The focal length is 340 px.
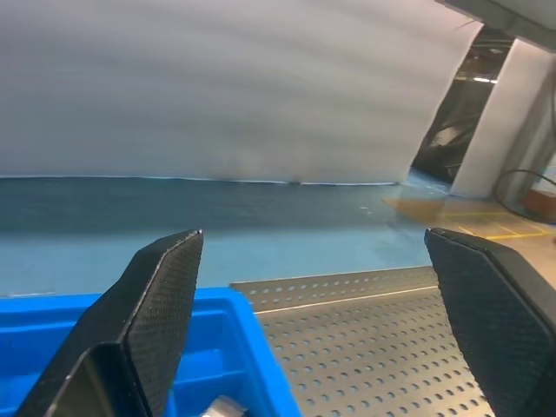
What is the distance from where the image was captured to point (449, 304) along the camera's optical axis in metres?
0.090

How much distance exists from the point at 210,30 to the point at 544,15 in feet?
2.136

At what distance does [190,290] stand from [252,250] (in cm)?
37.5

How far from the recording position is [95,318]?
0.206ft

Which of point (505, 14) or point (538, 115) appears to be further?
point (538, 115)

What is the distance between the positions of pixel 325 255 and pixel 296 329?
0.556 feet

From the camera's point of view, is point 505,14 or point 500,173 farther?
point 500,173

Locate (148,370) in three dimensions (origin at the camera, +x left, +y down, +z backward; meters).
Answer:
(0.025, 0.031, -0.065)

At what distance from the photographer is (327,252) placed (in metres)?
0.506

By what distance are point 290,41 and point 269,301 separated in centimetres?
46.8

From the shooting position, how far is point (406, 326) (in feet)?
1.267

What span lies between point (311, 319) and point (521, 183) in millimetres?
943

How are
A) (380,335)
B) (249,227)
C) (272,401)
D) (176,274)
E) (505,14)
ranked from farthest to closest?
(505,14) → (249,227) → (380,335) → (272,401) → (176,274)

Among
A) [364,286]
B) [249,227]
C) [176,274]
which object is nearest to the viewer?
[176,274]

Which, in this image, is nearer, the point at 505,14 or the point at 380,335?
the point at 380,335

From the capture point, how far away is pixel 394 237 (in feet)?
2.012

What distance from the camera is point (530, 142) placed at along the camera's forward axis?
0.935 meters

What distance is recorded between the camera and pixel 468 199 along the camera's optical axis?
0.972 meters

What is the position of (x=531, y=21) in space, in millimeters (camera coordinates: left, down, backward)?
(-525, -392, -695)

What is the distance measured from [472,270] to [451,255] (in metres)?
0.010

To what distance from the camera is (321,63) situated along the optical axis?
25.57 inches

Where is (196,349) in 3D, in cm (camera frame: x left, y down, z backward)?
(6.4, 11.1, -26.8)

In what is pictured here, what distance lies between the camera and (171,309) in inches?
3.08
